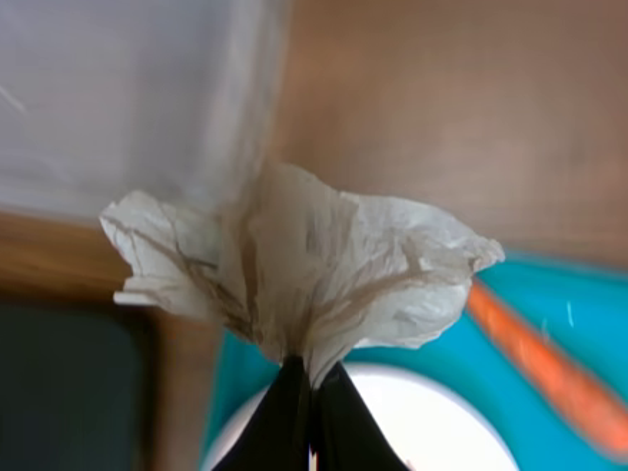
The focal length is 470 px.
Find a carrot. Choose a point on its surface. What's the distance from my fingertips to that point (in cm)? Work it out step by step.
Where the fingertips would meet: pixel (309, 379), depth: about 9.5 cm
Carrot: pixel (588, 405), depth: about 24.4 cm
Ahead = object depth - fingertip depth = 24.4 - 9.5 = 14.9 cm
Right of the fingertips: about 14.6 cm
Down from the fingertips: about 6.8 cm
Total distance = sqrt(ahead^2 + right^2 + down^2) = sqrt(14.9^2 + 14.6^2 + 6.8^2) = 21.9 cm
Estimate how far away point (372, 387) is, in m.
0.271
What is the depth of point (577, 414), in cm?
24.6
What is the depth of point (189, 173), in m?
0.287
